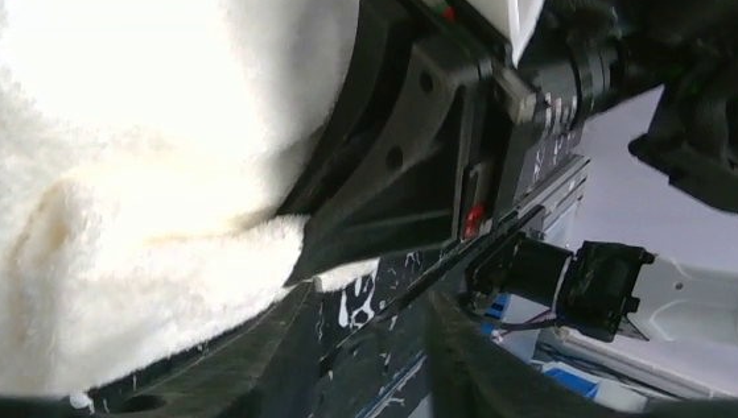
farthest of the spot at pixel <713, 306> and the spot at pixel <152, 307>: the spot at pixel <713, 306>
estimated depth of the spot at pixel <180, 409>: 0.070 meters
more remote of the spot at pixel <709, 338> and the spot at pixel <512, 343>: the spot at pixel <709, 338>
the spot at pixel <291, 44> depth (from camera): 0.220 meters
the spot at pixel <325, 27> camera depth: 0.233 meters
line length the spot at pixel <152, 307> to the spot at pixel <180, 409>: 0.126 meters
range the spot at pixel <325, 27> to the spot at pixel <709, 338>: 0.407 meters
